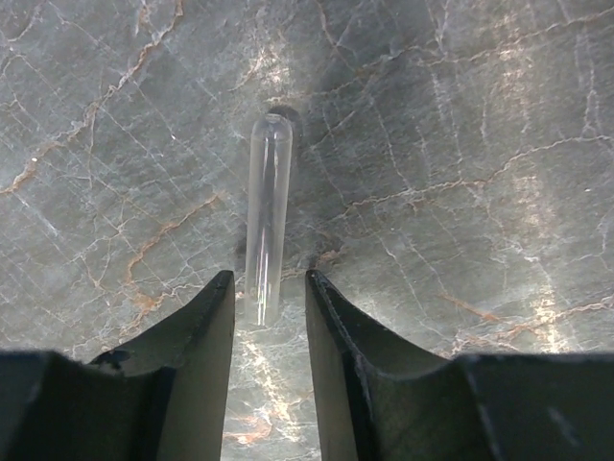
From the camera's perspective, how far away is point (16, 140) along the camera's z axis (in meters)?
0.15

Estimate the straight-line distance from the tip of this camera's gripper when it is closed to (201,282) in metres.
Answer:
0.03

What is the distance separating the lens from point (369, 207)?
0.14m

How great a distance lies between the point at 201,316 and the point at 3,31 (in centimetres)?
11.8

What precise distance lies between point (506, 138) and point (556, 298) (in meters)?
0.06

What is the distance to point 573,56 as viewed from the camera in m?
0.11

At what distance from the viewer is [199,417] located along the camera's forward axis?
76 mm

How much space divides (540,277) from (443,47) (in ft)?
0.25

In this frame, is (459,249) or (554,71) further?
(459,249)

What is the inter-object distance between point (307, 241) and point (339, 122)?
0.141 feet

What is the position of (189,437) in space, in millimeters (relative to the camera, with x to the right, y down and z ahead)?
(-20, 35, 69)

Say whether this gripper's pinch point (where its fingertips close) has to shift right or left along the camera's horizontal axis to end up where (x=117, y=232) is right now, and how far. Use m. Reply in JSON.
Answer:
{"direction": "left", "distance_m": 0.062}

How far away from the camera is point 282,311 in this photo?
0.537 ft

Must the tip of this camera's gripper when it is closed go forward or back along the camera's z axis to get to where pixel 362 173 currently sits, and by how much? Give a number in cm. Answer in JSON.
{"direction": "back", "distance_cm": 1.9}

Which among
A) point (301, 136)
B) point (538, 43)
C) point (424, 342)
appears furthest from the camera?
point (424, 342)

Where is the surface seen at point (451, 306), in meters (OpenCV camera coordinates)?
(0.050, 0.026, 0.148)

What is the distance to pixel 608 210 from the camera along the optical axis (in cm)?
12.2

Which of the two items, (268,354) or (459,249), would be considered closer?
(459,249)

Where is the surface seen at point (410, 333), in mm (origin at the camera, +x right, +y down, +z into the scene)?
(38, 38, 157)

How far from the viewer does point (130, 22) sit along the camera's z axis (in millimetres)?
120

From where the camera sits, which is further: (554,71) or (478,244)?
(478,244)

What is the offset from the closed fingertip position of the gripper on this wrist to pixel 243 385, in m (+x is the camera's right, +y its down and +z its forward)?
(-0.016, 0.055, 0.041)

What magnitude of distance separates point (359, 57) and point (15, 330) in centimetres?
21.7

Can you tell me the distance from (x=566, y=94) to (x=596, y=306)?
70mm

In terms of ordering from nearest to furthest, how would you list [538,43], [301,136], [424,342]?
[538,43], [301,136], [424,342]

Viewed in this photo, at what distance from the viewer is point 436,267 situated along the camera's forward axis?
14.1 centimetres

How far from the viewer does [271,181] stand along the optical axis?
13.6 centimetres
